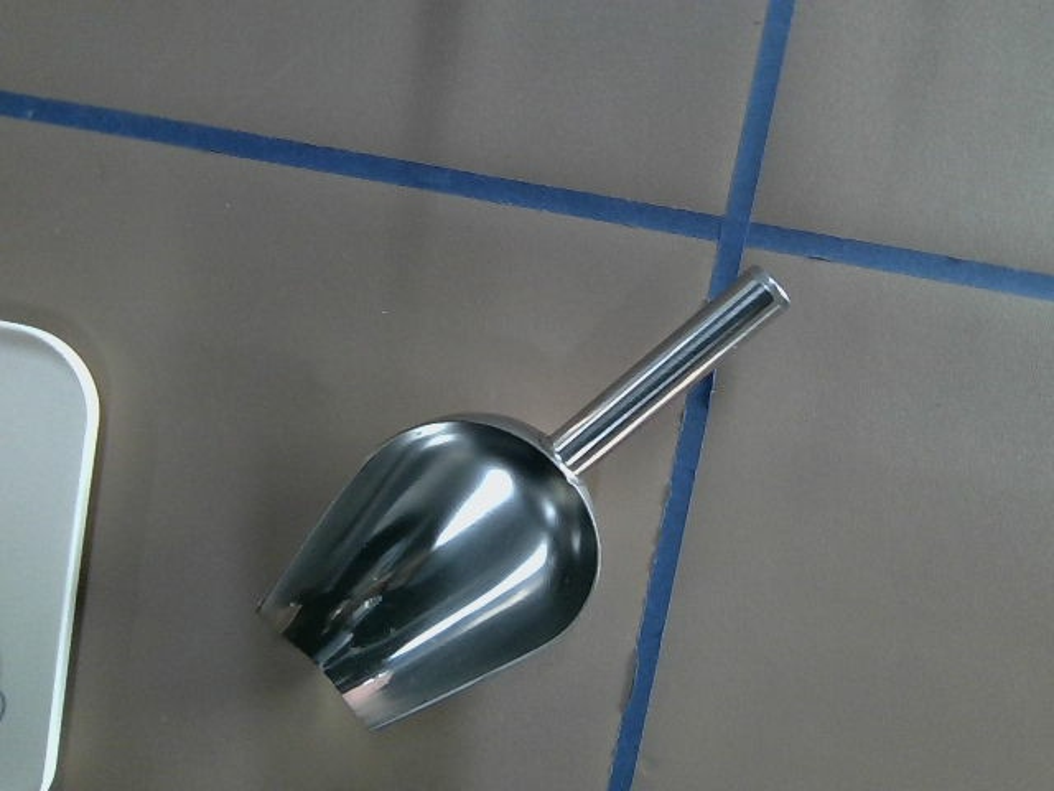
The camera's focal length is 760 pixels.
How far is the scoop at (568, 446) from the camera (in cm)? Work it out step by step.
Actual size ≈ 23.5 cm
Edge pixels: (328, 676), (754, 269)
Size in pixels = √((754 - 328)² + (676 - 269)²) = 589 px
Depth = focal length × actual size / size in pixels = 760 × 23.5 / 589 = 30.3 cm
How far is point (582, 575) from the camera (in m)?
0.282
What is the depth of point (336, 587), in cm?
30.3
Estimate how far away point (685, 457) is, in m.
0.317
